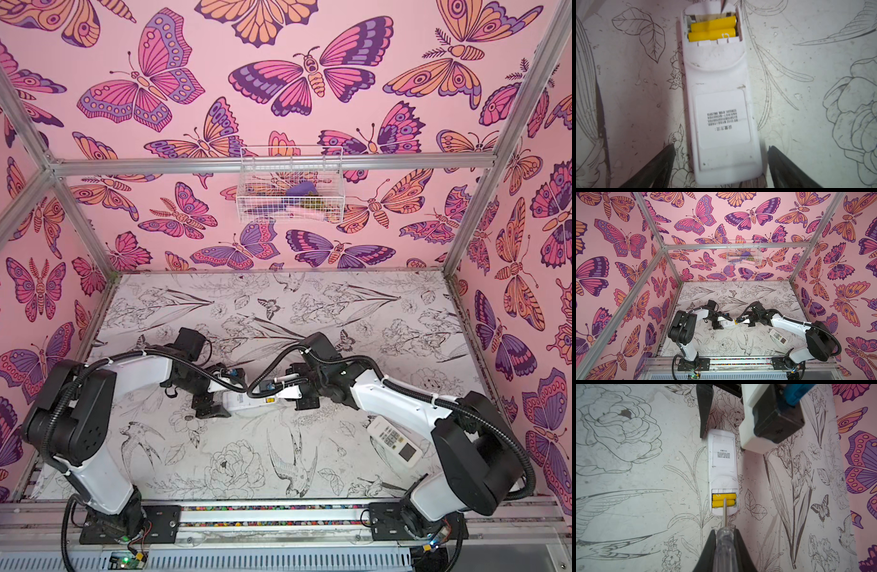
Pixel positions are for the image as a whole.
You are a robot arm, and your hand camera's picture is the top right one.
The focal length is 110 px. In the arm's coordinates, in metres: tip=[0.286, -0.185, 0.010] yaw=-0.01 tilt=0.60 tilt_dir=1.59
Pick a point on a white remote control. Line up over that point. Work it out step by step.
White remote control: pixel (719, 105)
Spot straight below the gripper: (719, 152)
Error right in the picture ≈ 0.000 m
Error up in the picture ≈ 0.039 m
Picture right, in the arm's axes = (cos(yaw), sin(yaw)) = (cos(-0.01), sin(-0.01)) = (1.000, -0.010)
Picture up, in the arm's axes = (-sin(yaw), cos(yaw)) = (0.010, 1.000)
Move = error right × picture right + error up × picture up = 0.000 × (1.000, -0.010) + 0.039 × (0.010, 1.000) = (0.000, 0.039) m
Target = tip + move = (0.286, -0.185) + (0.000, 0.039) = (0.286, -0.146) m
Length of the move = √(0.000² + 0.039²) = 0.039 m
Lined up before the move (within 0.02 m)? 0.039 ≥ 0.02, so no
